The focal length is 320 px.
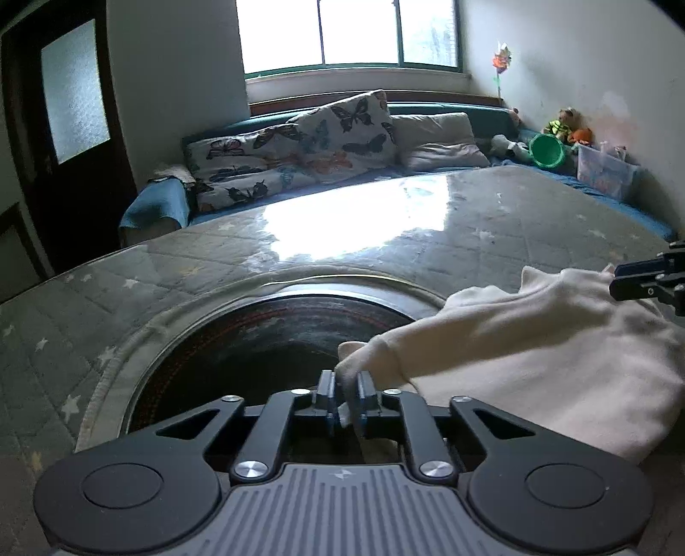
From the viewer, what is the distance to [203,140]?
54.90 inches

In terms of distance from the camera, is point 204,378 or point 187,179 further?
point 187,179

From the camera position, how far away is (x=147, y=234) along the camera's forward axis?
3.108 ft

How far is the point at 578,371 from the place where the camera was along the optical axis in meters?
0.16

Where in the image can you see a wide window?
(346, 34)

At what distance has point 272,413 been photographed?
3.32 inches

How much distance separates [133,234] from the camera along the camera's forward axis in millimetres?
922

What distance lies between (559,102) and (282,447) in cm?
248.4

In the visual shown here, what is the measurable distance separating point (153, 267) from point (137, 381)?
0.19m

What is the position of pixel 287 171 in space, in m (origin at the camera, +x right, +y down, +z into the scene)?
(-0.283, -0.635, 1.466)

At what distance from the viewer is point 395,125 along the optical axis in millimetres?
1632

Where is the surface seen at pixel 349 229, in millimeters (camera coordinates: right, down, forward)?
(6, -84, 369)

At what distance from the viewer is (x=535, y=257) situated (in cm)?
29.8

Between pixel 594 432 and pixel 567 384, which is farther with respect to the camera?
pixel 567 384

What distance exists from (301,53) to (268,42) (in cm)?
28.3

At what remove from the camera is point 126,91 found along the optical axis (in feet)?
3.83

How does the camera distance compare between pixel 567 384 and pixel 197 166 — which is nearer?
pixel 567 384
